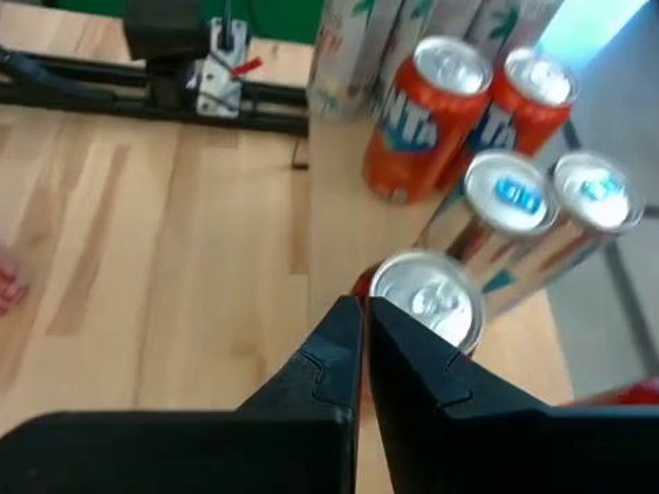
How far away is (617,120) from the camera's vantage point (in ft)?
7.012

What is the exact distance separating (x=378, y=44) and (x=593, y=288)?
1.605 m

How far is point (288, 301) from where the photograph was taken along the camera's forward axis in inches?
18.76

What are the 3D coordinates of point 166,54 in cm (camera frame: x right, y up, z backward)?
(-17.6, 20.9, -47.7)

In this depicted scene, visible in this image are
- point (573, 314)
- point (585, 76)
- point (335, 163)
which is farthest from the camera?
point (585, 76)

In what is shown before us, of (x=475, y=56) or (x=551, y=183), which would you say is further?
(x=475, y=56)

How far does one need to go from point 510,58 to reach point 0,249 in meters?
0.431

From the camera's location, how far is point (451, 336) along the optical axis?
0.195 metres

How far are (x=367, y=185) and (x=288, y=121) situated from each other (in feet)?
0.801

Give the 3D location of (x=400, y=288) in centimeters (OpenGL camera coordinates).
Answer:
(3.2, -1.9, -20.3)

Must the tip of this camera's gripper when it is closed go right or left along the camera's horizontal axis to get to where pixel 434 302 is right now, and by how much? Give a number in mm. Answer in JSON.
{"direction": "right", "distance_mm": 37}

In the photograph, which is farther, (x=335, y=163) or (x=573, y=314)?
(x=573, y=314)

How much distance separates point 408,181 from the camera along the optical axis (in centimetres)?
34.7

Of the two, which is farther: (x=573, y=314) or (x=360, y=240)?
(x=573, y=314)

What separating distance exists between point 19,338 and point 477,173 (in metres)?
0.422

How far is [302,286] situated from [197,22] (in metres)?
0.296

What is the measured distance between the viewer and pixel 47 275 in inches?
17.38

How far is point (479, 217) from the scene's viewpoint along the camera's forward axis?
0.725 feet

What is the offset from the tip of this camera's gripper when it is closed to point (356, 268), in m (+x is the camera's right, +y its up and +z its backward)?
(0.010, 0.001, -0.236)

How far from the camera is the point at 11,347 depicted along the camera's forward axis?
40.4 cm

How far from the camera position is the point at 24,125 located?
52.1cm

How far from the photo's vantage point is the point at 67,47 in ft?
1.939

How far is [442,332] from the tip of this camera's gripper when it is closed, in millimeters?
97

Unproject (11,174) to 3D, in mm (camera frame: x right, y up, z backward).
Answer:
(-351, 80, -487)

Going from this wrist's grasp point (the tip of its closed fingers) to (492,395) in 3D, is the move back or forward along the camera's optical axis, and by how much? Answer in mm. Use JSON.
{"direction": "back", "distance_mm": 48}

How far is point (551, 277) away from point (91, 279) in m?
0.415

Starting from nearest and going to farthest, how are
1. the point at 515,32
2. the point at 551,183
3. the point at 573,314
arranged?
the point at 551,183, the point at 515,32, the point at 573,314
